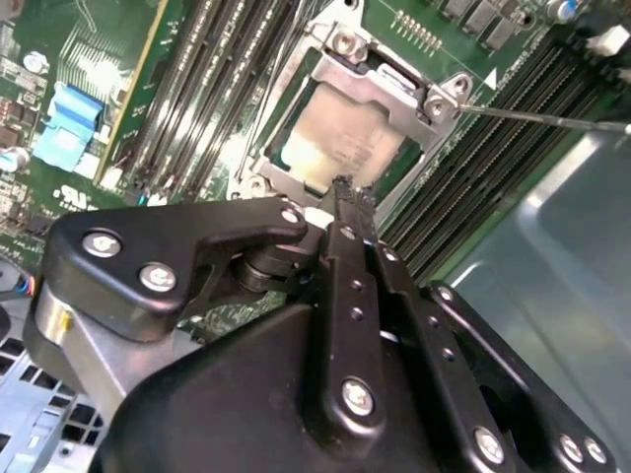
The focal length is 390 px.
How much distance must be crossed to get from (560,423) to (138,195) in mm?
160

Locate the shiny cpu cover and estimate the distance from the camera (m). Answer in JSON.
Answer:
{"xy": [394, 91], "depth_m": 0.156}

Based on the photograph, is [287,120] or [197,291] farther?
[287,120]

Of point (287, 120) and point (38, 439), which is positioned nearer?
point (287, 120)

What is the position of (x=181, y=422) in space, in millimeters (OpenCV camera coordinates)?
(-18, 25, 52)

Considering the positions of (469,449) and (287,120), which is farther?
(287,120)

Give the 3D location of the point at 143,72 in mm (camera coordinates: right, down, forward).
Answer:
(-56, -54, 128)

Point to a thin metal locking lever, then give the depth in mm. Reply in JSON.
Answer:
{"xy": [552, 118], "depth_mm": 118}

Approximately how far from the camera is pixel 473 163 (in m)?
0.177

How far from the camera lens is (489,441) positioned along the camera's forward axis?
0.065 meters

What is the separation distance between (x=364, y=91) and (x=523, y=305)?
112mm

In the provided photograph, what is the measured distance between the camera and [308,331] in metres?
0.081

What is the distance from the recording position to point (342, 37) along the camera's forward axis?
146mm

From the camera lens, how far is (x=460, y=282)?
0.672 ft

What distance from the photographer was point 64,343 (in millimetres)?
73

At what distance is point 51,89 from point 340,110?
11.7 centimetres

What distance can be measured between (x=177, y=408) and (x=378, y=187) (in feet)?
0.472

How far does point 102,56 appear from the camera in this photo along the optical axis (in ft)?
0.495

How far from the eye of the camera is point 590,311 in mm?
140
